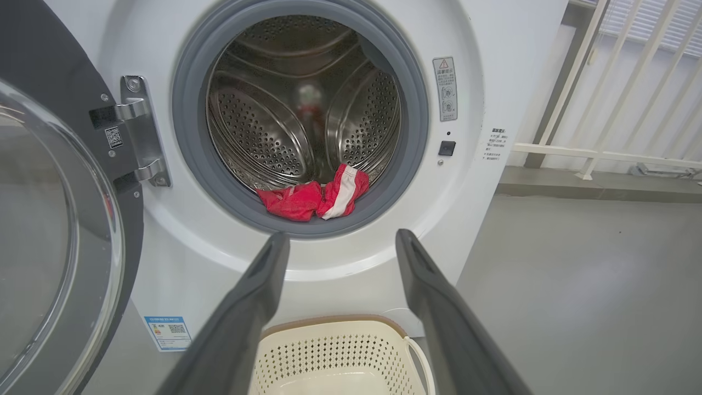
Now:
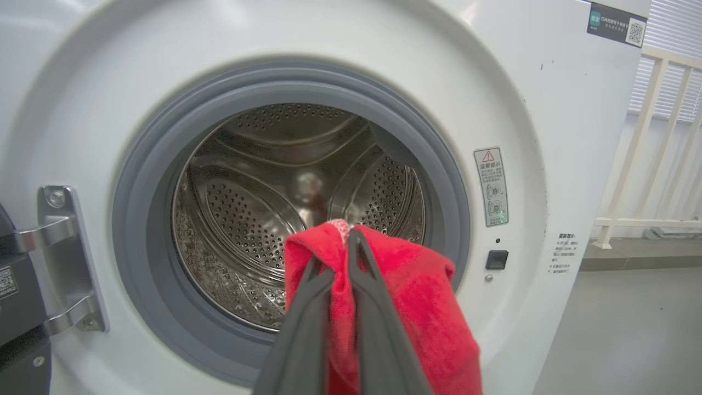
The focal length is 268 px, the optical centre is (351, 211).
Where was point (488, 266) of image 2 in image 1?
[440, 153]
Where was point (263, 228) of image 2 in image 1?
[269, 137]
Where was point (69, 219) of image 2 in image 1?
[144, 101]
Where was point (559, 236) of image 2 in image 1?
[492, 130]
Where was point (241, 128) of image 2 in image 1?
[246, 39]
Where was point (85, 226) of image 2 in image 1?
[154, 107]
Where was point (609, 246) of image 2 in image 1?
[589, 177]
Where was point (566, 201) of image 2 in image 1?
[500, 102]
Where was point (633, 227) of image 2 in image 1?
[618, 162]
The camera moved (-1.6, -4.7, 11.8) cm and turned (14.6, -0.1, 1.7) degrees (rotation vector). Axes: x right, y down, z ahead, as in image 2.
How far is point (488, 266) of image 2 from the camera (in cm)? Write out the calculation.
Same point in image 1: (440, 153)
Lens distortion: small
With the camera's turn undone = (440, 153) rotated by (-14.6, 0.1, -1.7) degrees = (438, 220)
Shift in x = 438 - 488 = -50 px
Pixels from centre = 438 - 351 = 87 px
Depth = (focal length * move right - pixels from centre * move ahead) / shift = (268 * (-1.6) - 87 * 11.8) / (-50) = (-428.8 - 1026.6) / (-50) = -1455.4 / (-50) = 29.1 cm
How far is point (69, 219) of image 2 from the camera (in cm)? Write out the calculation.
Same point in image 1: (144, 101)
Lens distortion: too large to triangulate
Depth ~ 20.5 cm
